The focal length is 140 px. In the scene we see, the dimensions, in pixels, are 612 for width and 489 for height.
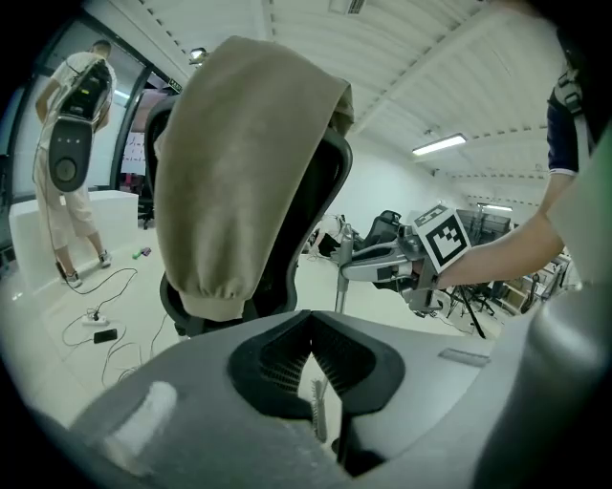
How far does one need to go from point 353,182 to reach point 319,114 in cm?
313.3

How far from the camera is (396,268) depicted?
0.625 feet

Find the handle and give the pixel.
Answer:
(339,286)

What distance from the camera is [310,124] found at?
0.550 ft

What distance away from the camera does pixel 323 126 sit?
18.0 cm

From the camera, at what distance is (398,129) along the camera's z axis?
2.156m

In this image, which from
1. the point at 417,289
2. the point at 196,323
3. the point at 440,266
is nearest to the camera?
the point at 440,266

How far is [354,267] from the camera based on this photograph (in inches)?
8.53

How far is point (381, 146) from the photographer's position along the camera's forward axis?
275.0 cm

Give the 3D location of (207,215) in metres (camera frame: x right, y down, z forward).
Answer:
(-0.117, -0.031, 0.146)

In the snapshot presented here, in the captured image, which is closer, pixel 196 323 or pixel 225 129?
pixel 225 129

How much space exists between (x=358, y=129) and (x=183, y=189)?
348.6 centimetres

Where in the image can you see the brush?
(318, 413)

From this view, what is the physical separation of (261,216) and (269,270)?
29.8 cm

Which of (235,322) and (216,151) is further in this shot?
(235,322)

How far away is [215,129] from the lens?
0.125 m

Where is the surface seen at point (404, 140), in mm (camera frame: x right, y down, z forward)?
(2117, -2241, 2440)

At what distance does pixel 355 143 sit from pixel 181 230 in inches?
139.14

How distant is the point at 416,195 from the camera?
3.157 meters
